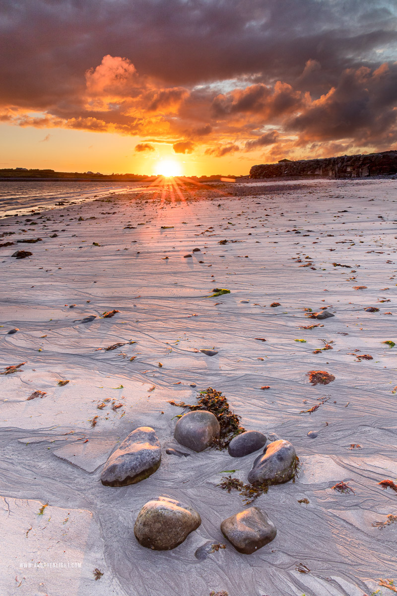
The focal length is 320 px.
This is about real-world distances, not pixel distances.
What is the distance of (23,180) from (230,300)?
284ft

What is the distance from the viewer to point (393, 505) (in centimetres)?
181

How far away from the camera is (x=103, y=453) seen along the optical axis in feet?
7.41

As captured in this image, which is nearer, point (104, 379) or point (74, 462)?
point (74, 462)

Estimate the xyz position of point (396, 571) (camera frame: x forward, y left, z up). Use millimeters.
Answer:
(1501, -929, -1286)

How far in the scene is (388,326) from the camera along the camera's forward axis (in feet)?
12.2

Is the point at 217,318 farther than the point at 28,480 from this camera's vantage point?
Yes

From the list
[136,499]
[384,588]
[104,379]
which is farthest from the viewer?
[104,379]

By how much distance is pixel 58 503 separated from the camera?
1908 millimetres

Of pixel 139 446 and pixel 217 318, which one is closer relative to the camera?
pixel 139 446

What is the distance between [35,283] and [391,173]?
33.8 meters

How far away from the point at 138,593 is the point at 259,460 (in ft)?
3.13

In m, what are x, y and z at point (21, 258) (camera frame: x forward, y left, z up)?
(7.96, 4.42, 0.98)

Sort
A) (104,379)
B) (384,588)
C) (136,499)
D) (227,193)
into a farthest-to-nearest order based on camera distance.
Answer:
(227,193), (104,379), (136,499), (384,588)

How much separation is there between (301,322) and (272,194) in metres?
18.6

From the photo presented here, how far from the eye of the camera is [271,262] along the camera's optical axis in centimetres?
650

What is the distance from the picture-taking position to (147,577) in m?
1.53

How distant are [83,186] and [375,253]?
192 feet

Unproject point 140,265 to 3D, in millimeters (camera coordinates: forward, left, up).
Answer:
(6852, 1240, 686)

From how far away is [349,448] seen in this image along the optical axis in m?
2.23

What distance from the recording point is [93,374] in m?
3.21

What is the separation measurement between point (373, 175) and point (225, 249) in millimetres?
29785

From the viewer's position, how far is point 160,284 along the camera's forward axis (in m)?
5.68
